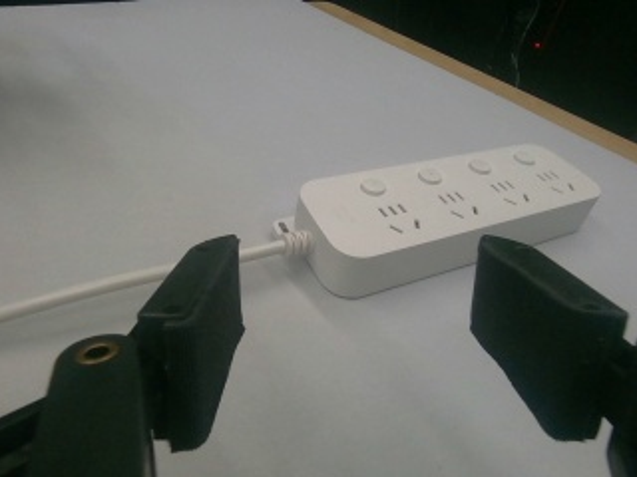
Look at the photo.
Which is closer to where the photo was taken from, the spot at (128, 18) or the spot at (206, 80)? Tell me briefly. Answer: Going with the spot at (206, 80).
State how much farther from the camera the spot at (604, 245) is than the spot at (215, 366). Tell me briefly. Answer: 213 millimeters, approximately.
How far off is the power strip at pixel (444, 213) from whoever took this picture? Tell me briefly. Answer: Close to 238 millimeters.
Next, the distance between the spot at (309, 66) and the spot at (162, 249). Tell me briefly. Answer: Roughly 292 millimeters in a straight line.
For the spot at (281, 432) and the spot at (309, 66), which is farther from the camera? Answer in a sentence. Answer: The spot at (309, 66) lies farther out.
How far away from the viewer does the spot at (162, 249) sit? Answer in a sentence. Answer: That's 235 millimeters.
